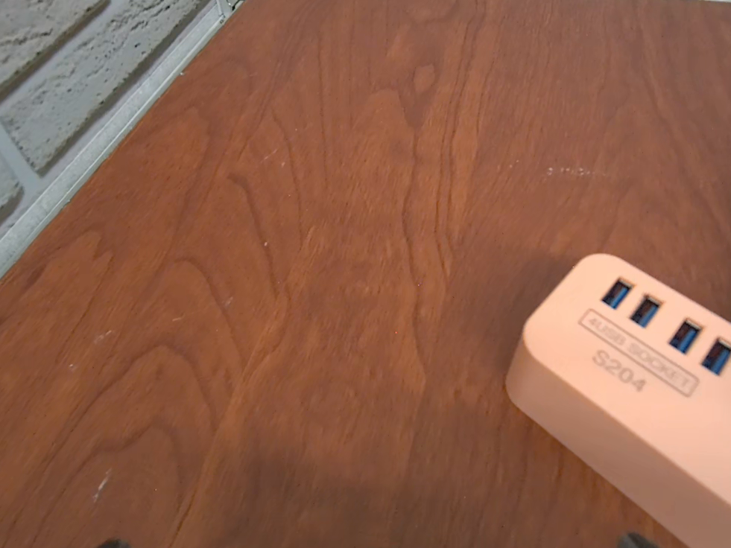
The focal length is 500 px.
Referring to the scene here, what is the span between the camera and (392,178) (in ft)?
0.80

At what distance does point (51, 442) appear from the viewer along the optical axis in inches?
7.06

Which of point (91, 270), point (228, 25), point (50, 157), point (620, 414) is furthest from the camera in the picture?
point (228, 25)

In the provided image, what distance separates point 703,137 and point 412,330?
0.586ft

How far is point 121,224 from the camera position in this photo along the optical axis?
0.24 m

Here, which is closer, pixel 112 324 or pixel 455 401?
pixel 455 401

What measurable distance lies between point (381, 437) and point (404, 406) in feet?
0.04

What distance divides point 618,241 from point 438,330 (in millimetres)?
87

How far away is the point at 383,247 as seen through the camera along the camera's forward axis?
218 mm

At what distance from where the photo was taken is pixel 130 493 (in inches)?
6.54

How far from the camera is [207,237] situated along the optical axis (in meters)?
0.23

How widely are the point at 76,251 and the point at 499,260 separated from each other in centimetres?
19.0

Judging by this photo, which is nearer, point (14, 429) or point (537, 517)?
point (537, 517)

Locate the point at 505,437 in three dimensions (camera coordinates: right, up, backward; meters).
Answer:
(0.046, -0.050, -0.164)

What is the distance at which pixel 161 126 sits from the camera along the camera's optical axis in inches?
11.09

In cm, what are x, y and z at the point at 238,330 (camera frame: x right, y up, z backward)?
(-5.0, -2.1, -19.9)

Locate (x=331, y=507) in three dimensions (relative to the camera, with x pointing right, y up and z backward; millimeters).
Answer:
(-10, -68, -157)

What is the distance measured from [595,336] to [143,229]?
0.649 feet

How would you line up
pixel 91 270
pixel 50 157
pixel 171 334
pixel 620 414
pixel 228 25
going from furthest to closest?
pixel 228 25
pixel 50 157
pixel 91 270
pixel 171 334
pixel 620 414

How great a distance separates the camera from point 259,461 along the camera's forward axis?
168 millimetres

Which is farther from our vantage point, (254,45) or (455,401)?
(254,45)

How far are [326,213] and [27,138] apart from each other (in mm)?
191

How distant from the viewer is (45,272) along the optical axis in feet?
0.74
